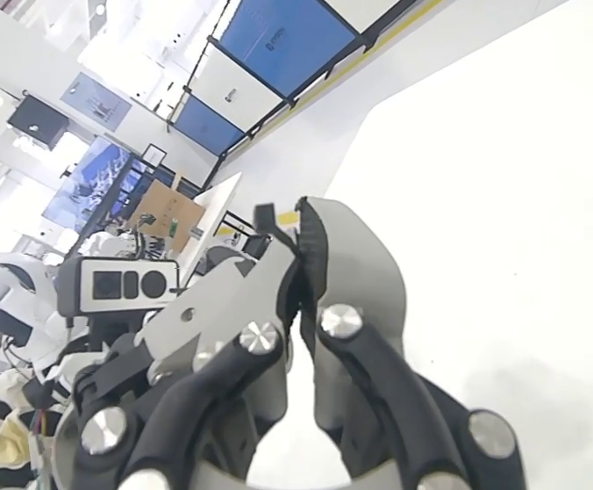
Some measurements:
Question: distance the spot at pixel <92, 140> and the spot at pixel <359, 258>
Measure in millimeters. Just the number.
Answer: 5358

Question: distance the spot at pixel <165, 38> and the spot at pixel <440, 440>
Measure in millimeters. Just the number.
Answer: 6017

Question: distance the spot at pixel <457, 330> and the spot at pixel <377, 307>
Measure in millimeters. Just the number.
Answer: 235

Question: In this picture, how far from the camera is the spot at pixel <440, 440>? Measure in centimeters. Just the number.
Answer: 6.8

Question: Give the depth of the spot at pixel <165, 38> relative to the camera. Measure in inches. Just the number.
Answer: 202.4

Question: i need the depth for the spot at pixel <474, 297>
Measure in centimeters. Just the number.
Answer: 30.3

